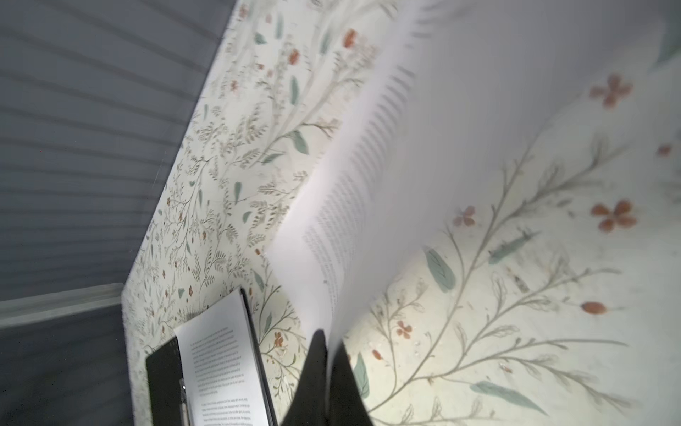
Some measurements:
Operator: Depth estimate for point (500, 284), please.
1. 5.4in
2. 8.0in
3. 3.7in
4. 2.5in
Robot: 1. 5.4in
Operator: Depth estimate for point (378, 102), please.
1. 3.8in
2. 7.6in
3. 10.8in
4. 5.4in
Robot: 2. 7.6in
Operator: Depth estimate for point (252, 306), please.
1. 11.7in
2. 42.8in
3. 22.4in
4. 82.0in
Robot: 1. 11.7in
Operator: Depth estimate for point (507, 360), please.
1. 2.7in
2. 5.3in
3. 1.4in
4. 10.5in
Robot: 2. 5.3in
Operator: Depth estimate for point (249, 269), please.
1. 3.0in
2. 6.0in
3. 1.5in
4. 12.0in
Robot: 4. 12.0in
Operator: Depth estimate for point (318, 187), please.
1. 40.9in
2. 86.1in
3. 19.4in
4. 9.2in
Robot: 4. 9.2in
